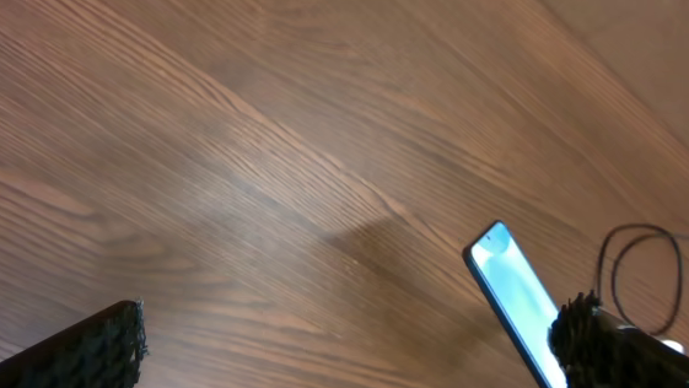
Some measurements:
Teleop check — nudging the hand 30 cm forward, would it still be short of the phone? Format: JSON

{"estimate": false}

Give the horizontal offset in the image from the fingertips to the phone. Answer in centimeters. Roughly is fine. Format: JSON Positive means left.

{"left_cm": -13}

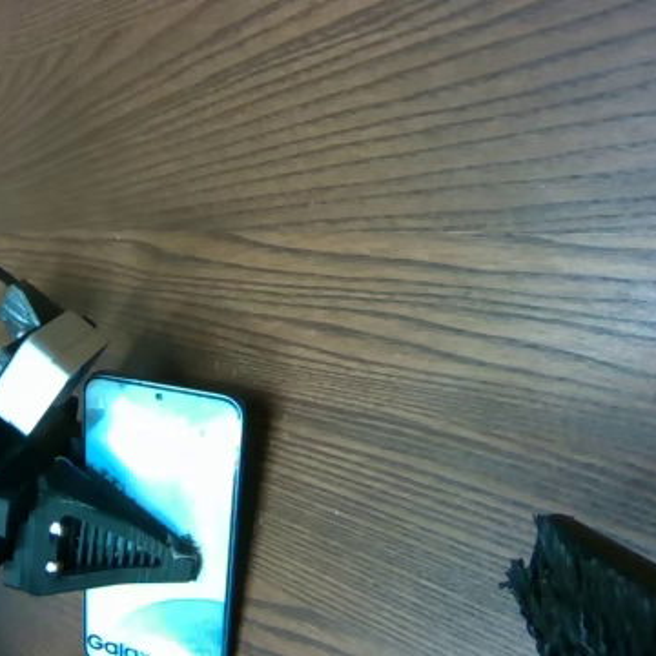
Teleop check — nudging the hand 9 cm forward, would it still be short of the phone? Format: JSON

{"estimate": true}

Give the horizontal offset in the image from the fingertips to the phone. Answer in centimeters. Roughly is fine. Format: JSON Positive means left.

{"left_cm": 4}

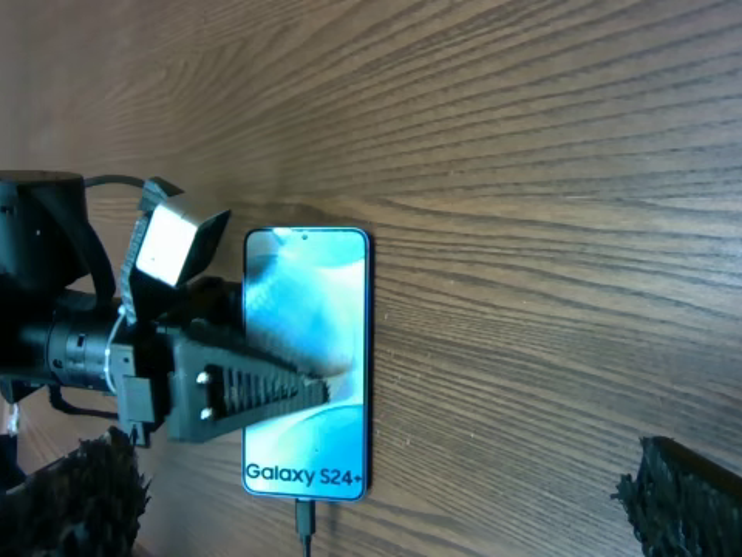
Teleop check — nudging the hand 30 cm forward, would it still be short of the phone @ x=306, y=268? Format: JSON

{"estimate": false}

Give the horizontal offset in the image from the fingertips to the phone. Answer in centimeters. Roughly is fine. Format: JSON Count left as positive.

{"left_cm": 5}

